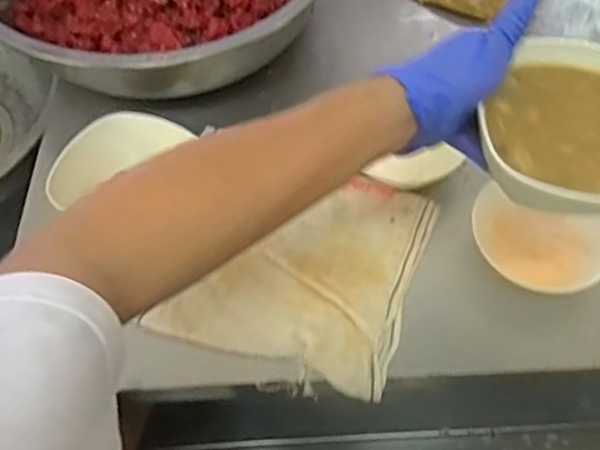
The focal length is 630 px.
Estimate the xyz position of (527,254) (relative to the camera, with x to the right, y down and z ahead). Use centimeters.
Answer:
(24.0, 3.2, 63.1)

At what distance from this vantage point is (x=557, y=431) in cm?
87.7

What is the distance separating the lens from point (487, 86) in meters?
0.394

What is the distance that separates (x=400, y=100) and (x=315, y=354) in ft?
0.943

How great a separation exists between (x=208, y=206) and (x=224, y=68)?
41.3 cm

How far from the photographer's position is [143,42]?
2.446 ft

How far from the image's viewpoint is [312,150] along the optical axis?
14.31 inches

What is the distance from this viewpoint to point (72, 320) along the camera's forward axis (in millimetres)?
283

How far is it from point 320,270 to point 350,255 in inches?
1.37

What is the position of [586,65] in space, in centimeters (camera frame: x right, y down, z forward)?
(21.0, -11.6, 44.3)

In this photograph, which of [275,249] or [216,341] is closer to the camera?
[216,341]

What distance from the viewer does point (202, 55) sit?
26.21 inches

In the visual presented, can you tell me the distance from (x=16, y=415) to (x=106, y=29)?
0.607m

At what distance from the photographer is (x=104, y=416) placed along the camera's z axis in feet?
0.957

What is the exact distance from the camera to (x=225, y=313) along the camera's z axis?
0.609m

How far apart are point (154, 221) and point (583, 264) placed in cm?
43.9

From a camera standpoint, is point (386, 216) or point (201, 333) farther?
point (386, 216)

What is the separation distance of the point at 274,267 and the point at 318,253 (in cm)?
4.8

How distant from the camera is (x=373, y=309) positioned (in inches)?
23.60

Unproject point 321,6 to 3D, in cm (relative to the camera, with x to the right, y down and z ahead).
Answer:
(3.4, -27.7, 83.8)
